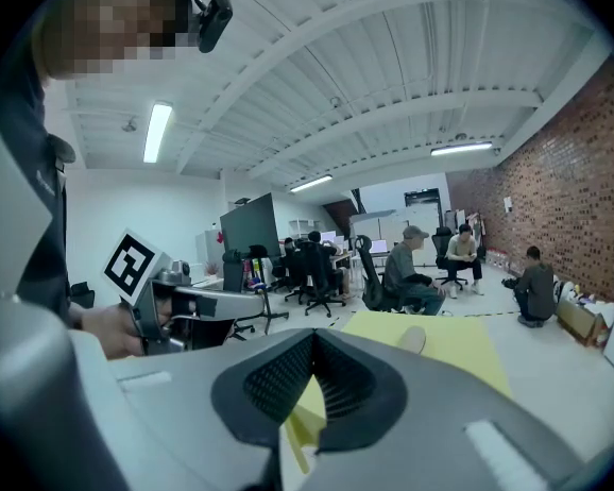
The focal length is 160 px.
The camera is separated from pixel (452, 144) by 7.6 feet.
The camera is separated from pixel (353, 291) by 9.9 feet.
The camera is separated from the case @ (411, 342) by 1.3 feet.
The camera is separated from pixel (199, 312) by 0.5 feet.
The camera is separated from pixel (337, 183) by 14.2 feet.
The camera is separated from pixel (338, 118) by 6.7 feet.
Measured from the camera, pixel (304, 244) is 7.6 feet away.
As far as I can tell, pixel (254, 182) is 12.3 feet from the camera.
